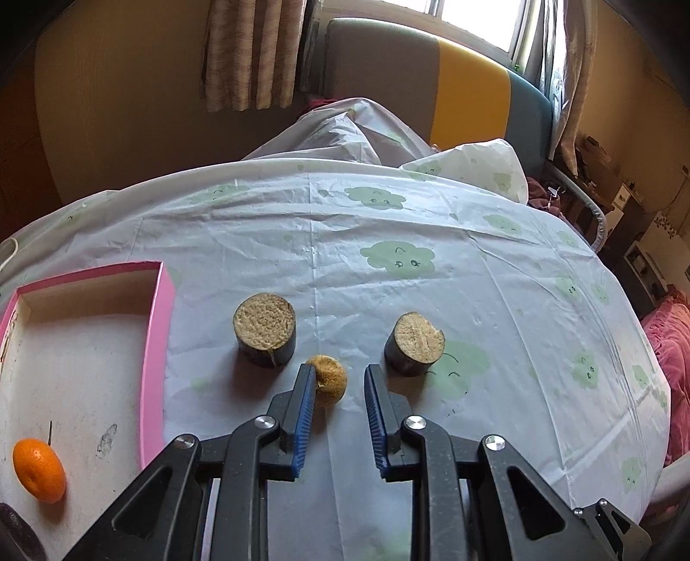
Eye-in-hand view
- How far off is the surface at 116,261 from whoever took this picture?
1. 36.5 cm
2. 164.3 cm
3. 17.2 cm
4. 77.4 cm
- 3
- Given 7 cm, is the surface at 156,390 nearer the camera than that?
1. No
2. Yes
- 1
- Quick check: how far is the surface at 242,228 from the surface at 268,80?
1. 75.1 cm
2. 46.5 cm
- 1
